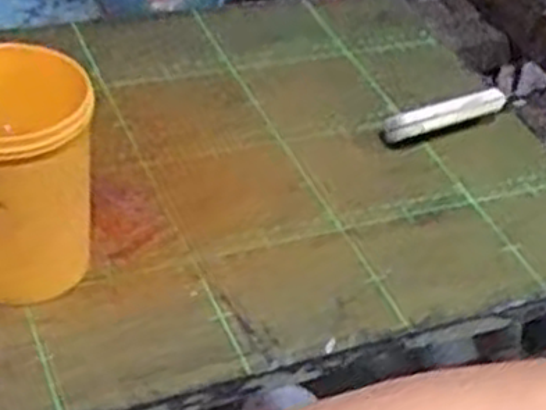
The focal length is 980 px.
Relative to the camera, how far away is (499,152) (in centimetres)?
73.4

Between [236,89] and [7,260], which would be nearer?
[7,260]

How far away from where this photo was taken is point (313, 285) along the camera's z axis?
589mm

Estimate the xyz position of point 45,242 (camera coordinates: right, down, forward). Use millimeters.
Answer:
(-121, 20, 528)

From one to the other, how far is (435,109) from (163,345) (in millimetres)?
273

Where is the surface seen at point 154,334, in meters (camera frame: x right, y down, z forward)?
(-0.066, 0.072, 0.551)

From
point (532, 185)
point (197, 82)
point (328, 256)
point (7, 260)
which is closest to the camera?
point (7, 260)

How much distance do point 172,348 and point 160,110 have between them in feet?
0.731

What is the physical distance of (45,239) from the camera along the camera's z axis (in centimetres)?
52.7

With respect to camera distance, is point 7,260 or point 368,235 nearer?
point 7,260

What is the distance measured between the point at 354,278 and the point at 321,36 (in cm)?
24.6

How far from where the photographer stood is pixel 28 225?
0.518m

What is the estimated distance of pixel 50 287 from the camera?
554 millimetres

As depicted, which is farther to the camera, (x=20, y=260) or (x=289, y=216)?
(x=289, y=216)

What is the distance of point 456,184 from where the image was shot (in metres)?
0.665

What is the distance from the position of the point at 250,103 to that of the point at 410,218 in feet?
0.508

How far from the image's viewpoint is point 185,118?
0.703 metres

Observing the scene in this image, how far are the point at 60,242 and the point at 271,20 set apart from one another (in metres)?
0.313

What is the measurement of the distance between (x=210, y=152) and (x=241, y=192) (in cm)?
5.3

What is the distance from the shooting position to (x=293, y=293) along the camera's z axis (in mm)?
581

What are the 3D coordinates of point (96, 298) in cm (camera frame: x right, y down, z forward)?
(-10.0, 5.3, 56.1)

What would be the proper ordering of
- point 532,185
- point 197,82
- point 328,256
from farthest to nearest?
point 197,82 → point 532,185 → point 328,256

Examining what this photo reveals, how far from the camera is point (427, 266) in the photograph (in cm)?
61.0
